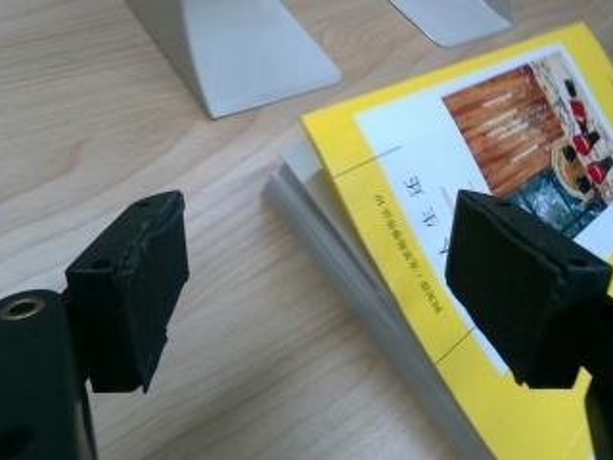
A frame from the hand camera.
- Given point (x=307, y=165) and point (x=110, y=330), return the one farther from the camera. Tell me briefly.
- Of point (x=307, y=165) and point (x=110, y=330), the one with the larger depth is point (x=307, y=165).
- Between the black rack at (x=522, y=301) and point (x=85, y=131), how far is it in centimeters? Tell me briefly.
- I don't see a black rack.
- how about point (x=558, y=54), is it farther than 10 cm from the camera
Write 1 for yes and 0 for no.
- 1
